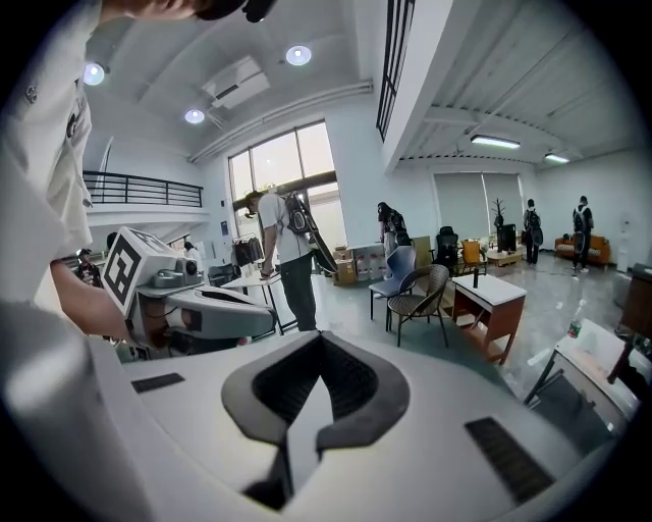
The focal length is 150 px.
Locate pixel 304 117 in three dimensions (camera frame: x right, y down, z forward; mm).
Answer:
(-557, -3998, 3522)

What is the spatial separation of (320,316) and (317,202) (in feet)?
10.748

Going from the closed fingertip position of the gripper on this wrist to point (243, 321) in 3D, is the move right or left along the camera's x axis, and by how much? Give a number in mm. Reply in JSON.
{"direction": "left", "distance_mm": 69}

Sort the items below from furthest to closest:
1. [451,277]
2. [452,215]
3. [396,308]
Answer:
1. [452,215]
2. [451,277]
3. [396,308]

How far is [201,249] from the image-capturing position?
15.292ft

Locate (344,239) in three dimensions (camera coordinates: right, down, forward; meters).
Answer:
(0.599, -0.500, 4.281)

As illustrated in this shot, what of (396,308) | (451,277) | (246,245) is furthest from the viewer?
(246,245)

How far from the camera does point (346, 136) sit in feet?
11.478

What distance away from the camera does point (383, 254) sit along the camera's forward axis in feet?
10.971

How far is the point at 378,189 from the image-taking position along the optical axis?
141.25 inches

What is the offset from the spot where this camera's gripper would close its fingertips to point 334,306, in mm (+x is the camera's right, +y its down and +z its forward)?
(187, 749, 2314)

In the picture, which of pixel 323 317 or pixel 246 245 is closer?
pixel 323 317

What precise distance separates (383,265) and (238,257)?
4.280 metres

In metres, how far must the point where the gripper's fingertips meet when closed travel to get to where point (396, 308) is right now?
1.376

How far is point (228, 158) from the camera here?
4.586m

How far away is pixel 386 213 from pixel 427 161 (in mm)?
2238

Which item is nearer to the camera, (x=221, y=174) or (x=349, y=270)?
(x=349, y=270)

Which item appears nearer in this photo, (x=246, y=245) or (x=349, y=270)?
(x=349, y=270)

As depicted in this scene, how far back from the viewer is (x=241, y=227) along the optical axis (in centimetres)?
497.4

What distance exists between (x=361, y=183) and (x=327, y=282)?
266.0cm

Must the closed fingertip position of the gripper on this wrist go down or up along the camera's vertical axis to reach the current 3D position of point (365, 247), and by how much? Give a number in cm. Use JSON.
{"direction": "up", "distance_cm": 27.0}

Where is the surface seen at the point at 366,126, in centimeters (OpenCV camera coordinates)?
(114.4, -348.0, 333.0)

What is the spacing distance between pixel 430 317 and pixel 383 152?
3485 millimetres

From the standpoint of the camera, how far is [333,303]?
2.540 meters

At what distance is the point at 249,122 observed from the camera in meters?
3.351

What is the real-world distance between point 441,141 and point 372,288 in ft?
10.746

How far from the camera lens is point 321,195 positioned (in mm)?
4264
